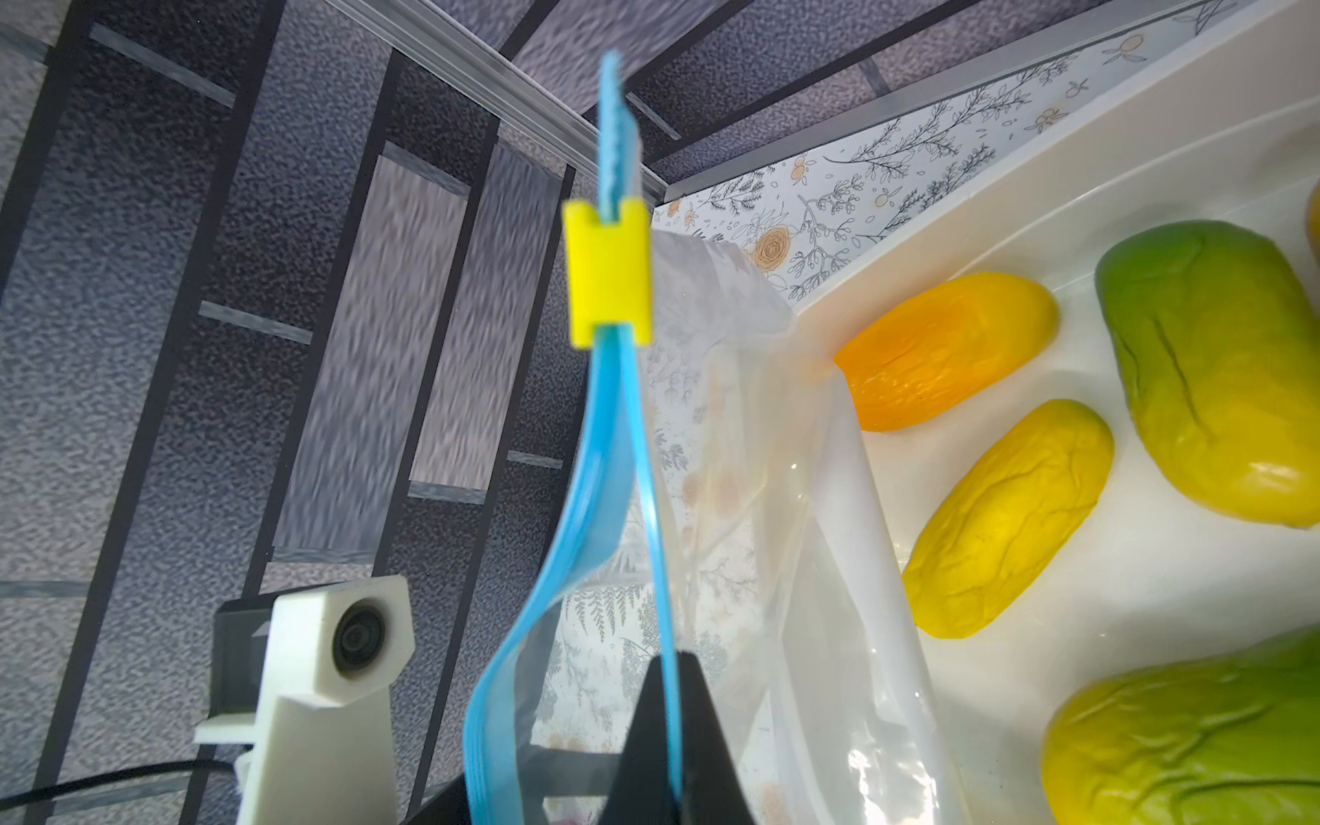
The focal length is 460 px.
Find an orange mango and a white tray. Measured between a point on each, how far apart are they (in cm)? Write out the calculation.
Orange mango: pixel (951, 342), depth ≈ 23.7 cm
White tray: pixel (1171, 582), depth ≈ 19.8 cm
Difference across the image ≈ 12.4 cm
Depth difference = 23.7 − 19.8 = 3.9 cm
Distance = √(difference across the image² + depth difference²) = √(12.4² + 3.9²) = 13.0 cm
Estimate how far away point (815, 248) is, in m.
0.377
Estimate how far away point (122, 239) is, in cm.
32.7
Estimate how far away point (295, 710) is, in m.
0.139
